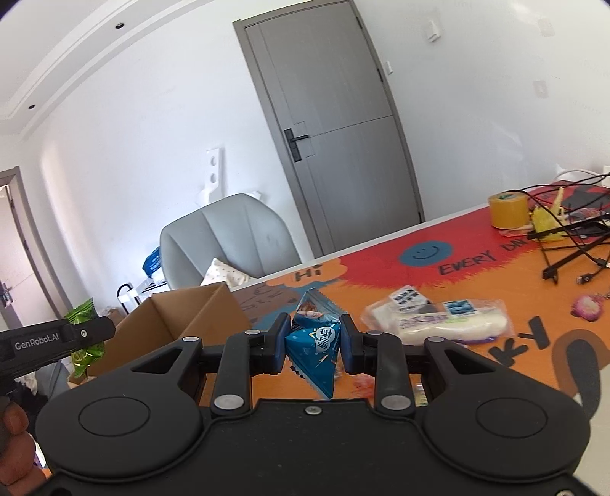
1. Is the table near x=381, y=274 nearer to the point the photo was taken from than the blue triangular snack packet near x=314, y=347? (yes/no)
no
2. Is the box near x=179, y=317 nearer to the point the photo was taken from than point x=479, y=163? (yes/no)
yes
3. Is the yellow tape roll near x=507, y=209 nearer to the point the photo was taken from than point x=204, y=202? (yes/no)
yes
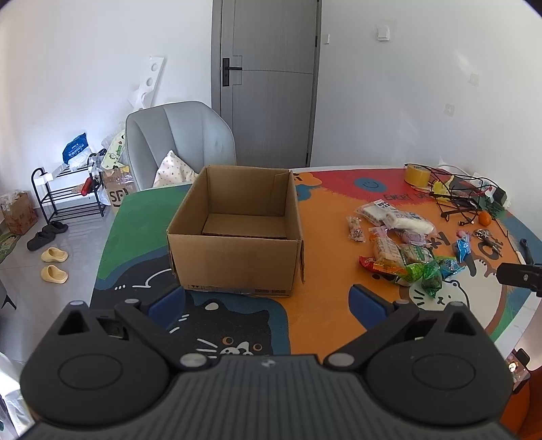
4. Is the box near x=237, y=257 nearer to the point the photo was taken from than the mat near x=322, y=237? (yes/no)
yes
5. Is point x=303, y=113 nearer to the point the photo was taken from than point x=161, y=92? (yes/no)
no
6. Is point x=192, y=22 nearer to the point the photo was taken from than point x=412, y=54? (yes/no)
no
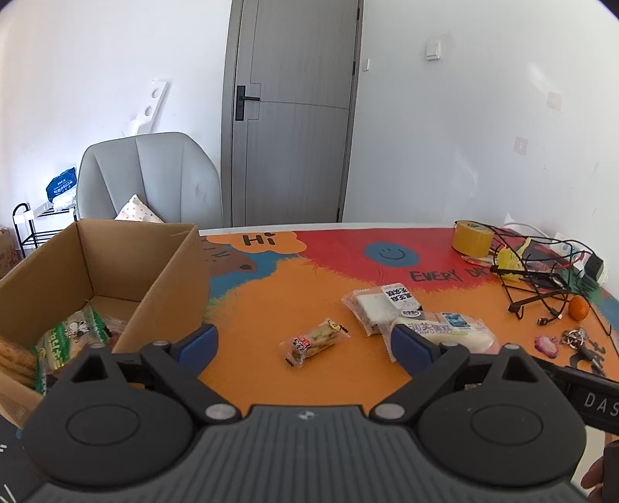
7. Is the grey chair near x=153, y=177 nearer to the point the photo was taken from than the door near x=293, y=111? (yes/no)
yes
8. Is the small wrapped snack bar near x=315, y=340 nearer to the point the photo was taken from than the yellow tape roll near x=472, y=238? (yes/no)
yes
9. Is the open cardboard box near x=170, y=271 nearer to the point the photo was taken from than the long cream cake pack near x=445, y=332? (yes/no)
yes
